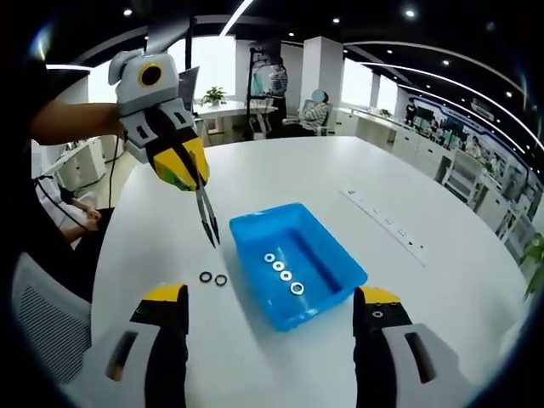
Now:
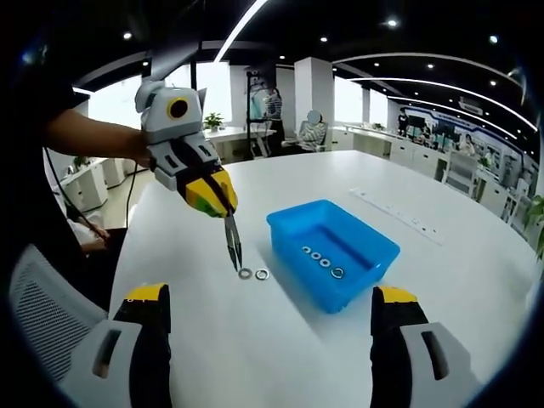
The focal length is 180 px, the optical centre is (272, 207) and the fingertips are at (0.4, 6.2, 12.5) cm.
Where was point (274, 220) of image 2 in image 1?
[235, 226]
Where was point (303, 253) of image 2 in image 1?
[264, 263]
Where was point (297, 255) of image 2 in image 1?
[255, 265]
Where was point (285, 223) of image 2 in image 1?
[250, 226]
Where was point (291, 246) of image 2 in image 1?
[251, 253]
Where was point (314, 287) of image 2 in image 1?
[265, 304]
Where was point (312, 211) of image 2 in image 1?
[283, 214]
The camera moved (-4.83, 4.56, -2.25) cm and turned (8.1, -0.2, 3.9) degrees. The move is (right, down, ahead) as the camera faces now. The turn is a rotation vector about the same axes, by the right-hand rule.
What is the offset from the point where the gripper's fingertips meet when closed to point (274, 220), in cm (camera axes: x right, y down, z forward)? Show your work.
Match in image 1: (235, 226)
Lens distortion: small
With the camera's turn undone = (235, 226) rotated by (-8.1, 0.2, -3.9) degrees = (237, 255)
Parallax in x = 237 - 274 = -37 px
Pixels from centre = 237 - 272 = -35 px
Depth = (focal length * move right - pixels from centre * move ahead) / parallax = (180 * (-4.83) - (-35) * (-2.25)) / (-37) = (-869.4 - 78.75) / (-37) = -948.15 / (-37) = 25.6 cm
Right of the camera = (x - centre x) * depth / focal length = (274 - 272) * 25.6 / 180 = 0.3 cm
Down from the camera = (y - centre y) * depth / focal length = (220 - 207) * 25.6 / 180 = 1.8 cm
Offset = (right, down, depth) - fingertips = (0.3, 1.8, 25.6) - (0.4, 6.2, 12.5) = (-0.1, -4.4, 13.1) cm
Would closing now pinch that exact spot? no
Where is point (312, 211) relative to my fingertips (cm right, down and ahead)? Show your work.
Match in image 1: (283, 214)
Lens distortion: small
With the camera's turn undone = (283, 214) rotated by (-8.1, 0.2, -3.9) degrees = (285, 239)
Parallax in y = 239 - 211 = 28 px
Pixels from centre = 239 - 207 = 32 px
Depth = (focal length * move down - pixels from centre * move ahead) / parallax = (180 * 4.56 - 32 * (-2.25)) / 28 = (820.8 - (-72)) / 28 = 892.8 / 28 = 31.9 cm
Right of the camera: about 7.2 cm
Down from the camera: about 0.6 cm
Offset = (right, down, depth) - fingertips = (7.2, 0.6, 31.9) - (0.4, 6.2, 12.5) = (6.8, -5.6, 19.4) cm
Would closing now pinch that exact spot? no
